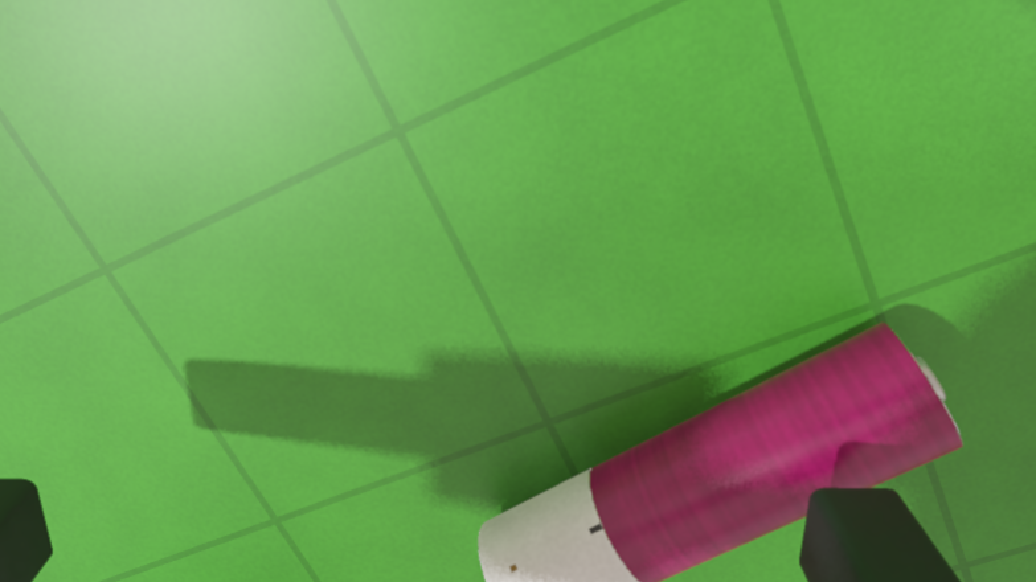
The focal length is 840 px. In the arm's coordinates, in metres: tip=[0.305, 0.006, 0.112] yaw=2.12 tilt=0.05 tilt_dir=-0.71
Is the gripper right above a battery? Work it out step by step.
Battery: pixel (724, 476)
Spot straight below the gripper: (447, 392)
Error right in the image ≈ 0.038 m
Error up in the image ≈ -0.002 m
Image right, in the arm's axes = (cos(yaw), sin(yaw)) = (cos(2.12), sin(2.12)) = (-0.522, 0.853)
Image up, in the arm's axes = (-sin(yaw), cos(yaw)) = (-0.853, -0.522)
Move = error right × image right + error up × image up = 0.038 × (-0.522, 0.853) + (-0.002) × (-0.853, -0.522) = (-0.018, 0.033) m
Target = tip + move = (0.305, 0.006) + (-0.018, 0.033) = (0.287, 0.039) m
Length of the move = √((-0.018)² + 0.033²) = 0.038 m
Lined up (within 0.02 m)? 0.038 ≥ 0.02, so no
